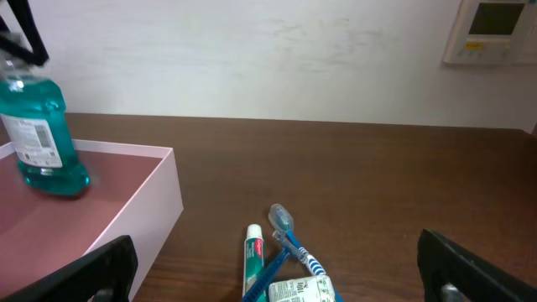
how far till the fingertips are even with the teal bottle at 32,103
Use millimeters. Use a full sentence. Depth-wise, along the approach, the teal bottle at 32,103 lies in front of the fingers by 187 millimeters.
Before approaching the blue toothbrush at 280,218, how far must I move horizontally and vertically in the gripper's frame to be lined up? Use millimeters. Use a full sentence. Aligning the claw with the blue toothbrush at 280,218 in the gripper's frame takes 16 millimeters to the right and 136 millimeters down.
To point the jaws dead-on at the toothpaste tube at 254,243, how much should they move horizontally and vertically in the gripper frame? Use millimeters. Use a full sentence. In gripper coordinates, pointing the fingers straight at the toothpaste tube at 254,243 calls for a shift of 13 millimeters to the left and 134 millimeters down.
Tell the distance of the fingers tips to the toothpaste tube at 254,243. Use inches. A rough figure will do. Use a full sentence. The toothpaste tube at 254,243 is located 8 inches from the end effector's fingertips.
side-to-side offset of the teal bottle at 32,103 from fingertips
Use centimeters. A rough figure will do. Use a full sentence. Centering the tool tip on the teal bottle at 32,103 calls for a sideways translation of 23 centimeters to the left.
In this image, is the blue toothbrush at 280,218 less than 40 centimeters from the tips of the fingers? Yes.
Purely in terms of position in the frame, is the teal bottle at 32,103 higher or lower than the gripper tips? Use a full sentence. The teal bottle at 32,103 is higher in the frame.
